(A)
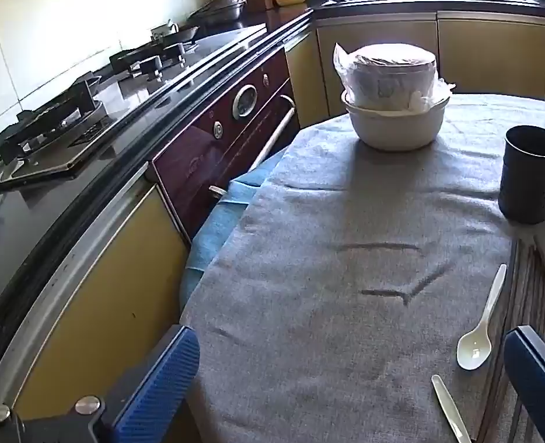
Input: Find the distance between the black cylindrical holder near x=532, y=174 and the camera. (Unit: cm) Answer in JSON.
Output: {"value_cm": 32.1}
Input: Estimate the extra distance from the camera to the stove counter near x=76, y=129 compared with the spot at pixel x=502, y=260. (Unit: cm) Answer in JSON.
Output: {"value_cm": 19.5}
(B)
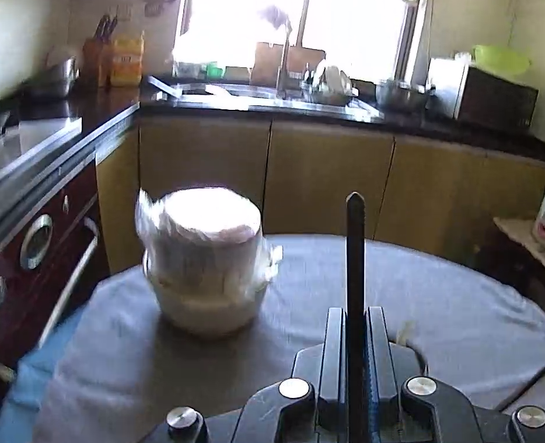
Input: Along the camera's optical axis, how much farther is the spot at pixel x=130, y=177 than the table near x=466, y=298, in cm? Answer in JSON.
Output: {"value_cm": 46.5}
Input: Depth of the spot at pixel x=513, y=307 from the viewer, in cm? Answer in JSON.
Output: {"value_cm": 54.2}
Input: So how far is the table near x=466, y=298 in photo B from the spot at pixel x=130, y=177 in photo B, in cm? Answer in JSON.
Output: {"value_cm": 95.6}
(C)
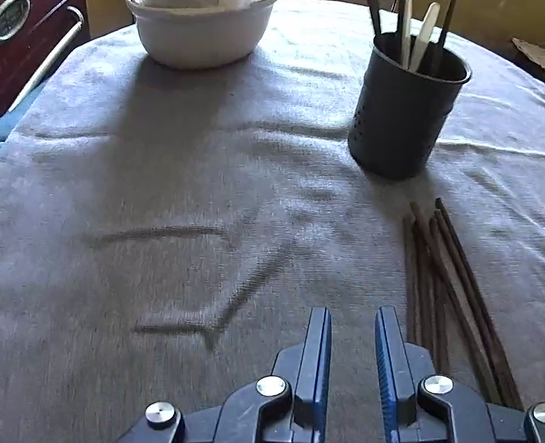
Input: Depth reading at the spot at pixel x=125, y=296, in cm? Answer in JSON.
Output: {"value_cm": 21.5}
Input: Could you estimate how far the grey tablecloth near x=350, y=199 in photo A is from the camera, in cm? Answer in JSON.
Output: {"value_cm": 48.9}
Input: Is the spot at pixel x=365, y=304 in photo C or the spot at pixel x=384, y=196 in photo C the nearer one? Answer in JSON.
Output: {"value": "spot at pixel x=365, y=304 in photo C"}
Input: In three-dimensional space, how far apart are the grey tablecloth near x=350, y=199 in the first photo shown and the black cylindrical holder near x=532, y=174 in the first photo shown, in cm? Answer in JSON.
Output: {"value_cm": 24.6}
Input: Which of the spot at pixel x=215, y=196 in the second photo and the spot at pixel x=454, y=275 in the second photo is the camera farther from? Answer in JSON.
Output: {"value": "spot at pixel x=454, y=275 in the second photo"}
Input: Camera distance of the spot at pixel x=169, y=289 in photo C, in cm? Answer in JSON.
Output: {"value_cm": 22.0}
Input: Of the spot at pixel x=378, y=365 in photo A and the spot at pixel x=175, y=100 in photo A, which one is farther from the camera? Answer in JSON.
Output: {"value": "spot at pixel x=175, y=100 in photo A"}
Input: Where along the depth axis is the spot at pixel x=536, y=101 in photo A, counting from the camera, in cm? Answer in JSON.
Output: {"value_cm": 60.4}
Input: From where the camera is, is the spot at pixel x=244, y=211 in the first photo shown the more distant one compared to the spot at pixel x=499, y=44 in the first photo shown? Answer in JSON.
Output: {"value": false}
